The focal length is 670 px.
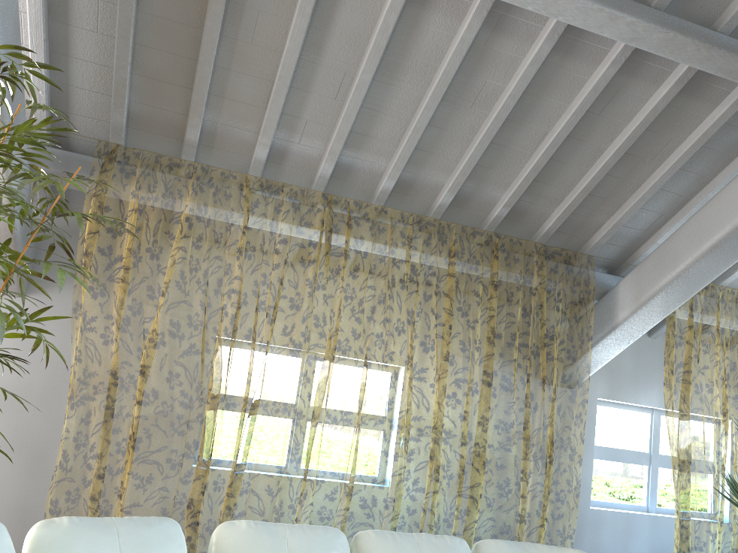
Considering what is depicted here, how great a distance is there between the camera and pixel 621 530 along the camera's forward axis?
566cm

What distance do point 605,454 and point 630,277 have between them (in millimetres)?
1883

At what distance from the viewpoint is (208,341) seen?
993 centimetres

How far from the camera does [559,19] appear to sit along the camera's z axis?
325 centimetres

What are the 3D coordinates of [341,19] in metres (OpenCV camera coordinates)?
(-0.14, -1.36, 3.52)

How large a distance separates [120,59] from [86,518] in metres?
2.56

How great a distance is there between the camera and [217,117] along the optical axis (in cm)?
403

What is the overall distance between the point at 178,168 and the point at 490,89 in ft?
24.5

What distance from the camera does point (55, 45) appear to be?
3624 millimetres

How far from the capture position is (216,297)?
10.2m

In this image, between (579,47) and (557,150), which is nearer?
(579,47)

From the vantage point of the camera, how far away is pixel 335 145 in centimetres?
414

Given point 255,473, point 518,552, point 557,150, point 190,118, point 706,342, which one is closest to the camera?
point 518,552

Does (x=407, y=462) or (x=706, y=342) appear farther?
(x=706, y=342)

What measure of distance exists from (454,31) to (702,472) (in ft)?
30.7

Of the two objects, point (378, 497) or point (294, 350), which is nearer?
point (378, 497)

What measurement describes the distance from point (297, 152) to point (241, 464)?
10.5 metres

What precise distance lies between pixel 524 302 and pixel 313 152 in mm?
6958

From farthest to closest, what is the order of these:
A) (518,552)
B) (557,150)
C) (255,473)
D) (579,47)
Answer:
(255,473) → (557,150) → (579,47) → (518,552)

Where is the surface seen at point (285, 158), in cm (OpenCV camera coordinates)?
(-54, -76, 431)

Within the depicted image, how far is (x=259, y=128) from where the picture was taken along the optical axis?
4110 millimetres

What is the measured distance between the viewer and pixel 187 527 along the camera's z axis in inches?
513

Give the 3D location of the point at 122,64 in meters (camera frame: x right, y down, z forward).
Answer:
(-1.34, -1.16, 3.65)
